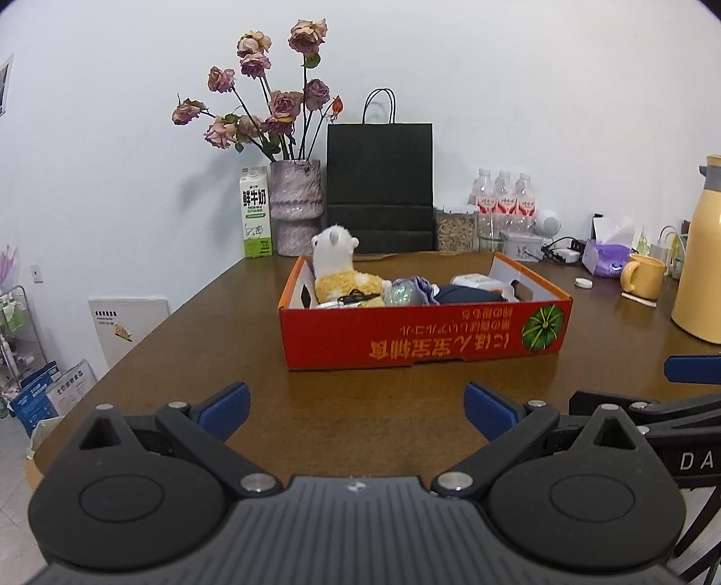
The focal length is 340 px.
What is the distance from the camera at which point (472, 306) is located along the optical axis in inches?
12.79

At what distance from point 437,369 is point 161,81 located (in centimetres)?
111.4

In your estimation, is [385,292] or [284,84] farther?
[284,84]

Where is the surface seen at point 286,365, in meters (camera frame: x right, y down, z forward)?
(-0.079, 0.071, 0.363)

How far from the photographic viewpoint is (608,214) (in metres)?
0.838

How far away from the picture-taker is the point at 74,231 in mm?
933

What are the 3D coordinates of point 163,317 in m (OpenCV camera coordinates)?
(-0.672, 0.058, 1.029)

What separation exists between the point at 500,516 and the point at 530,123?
39.94 inches

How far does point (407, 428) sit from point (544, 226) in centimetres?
78.9

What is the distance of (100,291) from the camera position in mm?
1015

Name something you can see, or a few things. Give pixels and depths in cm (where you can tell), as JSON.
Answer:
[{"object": "dark blue pouch", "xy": [469, 295]}, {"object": "black paper bag", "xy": [381, 189], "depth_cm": 76.4}, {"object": "milk carton", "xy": [257, 212], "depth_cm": 80.7}, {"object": "red cardboard box", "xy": [419, 335], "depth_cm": 33.4}, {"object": "yellow thermos", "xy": [701, 257]}, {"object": "tissue pack", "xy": [606, 257], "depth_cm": 65.0}]

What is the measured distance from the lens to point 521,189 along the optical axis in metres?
0.821

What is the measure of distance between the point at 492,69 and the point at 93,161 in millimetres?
1323

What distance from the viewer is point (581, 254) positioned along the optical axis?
32.39 inches

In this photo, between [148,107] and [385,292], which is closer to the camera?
[385,292]

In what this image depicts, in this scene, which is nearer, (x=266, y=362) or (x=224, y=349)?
(x=266, y=362)

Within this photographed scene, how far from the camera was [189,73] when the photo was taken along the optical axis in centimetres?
74.9

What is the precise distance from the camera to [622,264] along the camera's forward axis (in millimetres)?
635
